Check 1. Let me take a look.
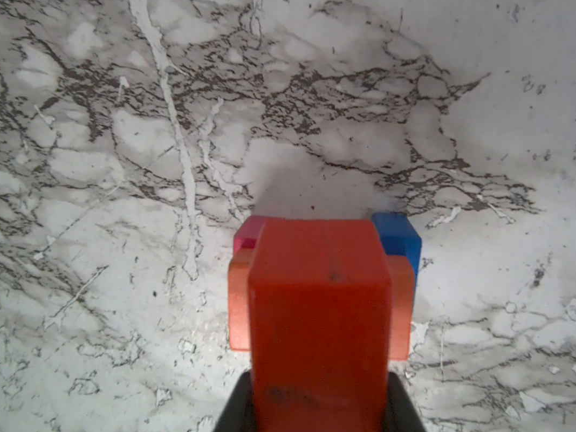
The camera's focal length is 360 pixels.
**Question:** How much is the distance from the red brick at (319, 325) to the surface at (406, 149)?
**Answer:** 9.5cm

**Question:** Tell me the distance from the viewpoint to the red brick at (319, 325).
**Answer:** 7.6cm

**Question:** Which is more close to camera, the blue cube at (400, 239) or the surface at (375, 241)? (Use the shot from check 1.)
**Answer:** the surface at (375, 241)

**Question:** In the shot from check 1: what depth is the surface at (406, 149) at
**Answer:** 14.6cm

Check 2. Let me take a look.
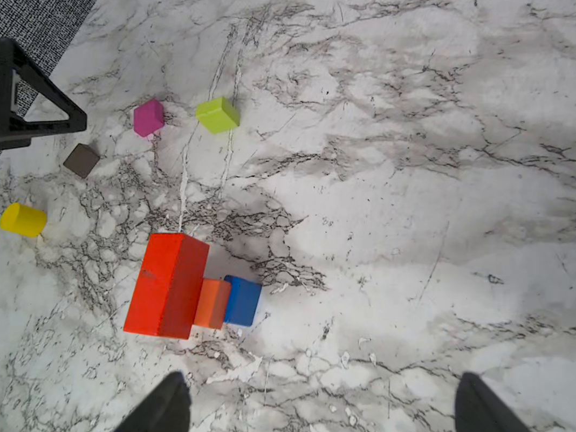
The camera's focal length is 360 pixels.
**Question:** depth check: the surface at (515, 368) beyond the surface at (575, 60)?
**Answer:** no

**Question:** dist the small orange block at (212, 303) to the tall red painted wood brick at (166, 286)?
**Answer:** 3.3cm

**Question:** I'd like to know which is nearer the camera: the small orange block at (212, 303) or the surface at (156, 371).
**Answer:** the small orange block at (212, 303)

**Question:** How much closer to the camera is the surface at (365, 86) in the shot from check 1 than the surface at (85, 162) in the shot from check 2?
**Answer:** 30.3cm

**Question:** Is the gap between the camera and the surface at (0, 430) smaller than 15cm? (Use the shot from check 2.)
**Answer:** no

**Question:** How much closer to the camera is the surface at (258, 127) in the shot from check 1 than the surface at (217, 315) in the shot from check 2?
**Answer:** 10.3cm

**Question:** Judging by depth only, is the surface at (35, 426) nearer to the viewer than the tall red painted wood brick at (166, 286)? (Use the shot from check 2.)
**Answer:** no

